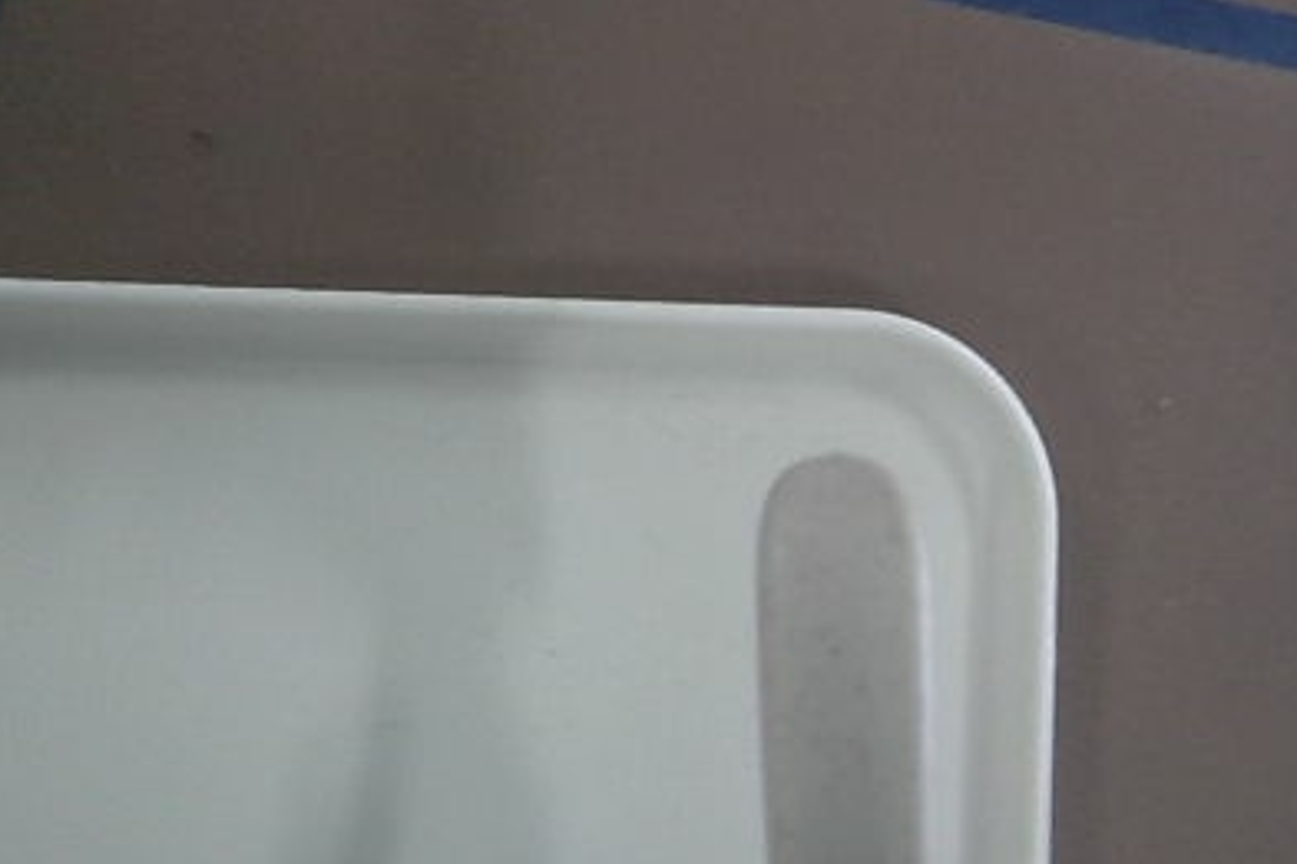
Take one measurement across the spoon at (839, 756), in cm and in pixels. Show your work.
True span ≈ 1.6 cm
Opposite edges: (764, 759), (922, 754)
Span in the image = sqrt((922 - 764)^2 + (759 - 754)^2) = 158 px
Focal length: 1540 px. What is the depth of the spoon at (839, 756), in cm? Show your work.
Distance from the camera = focal length * true span / span in the image = 1540 * 1.6 / 158 = 15.6 cm
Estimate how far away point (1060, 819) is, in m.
0.25
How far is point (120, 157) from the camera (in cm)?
24.5
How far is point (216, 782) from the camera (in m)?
0.23
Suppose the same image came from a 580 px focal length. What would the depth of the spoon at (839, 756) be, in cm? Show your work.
Distance from the camera = focal length * true span / span in the image = 580 * 1.6 / 158 = 5.9 cm
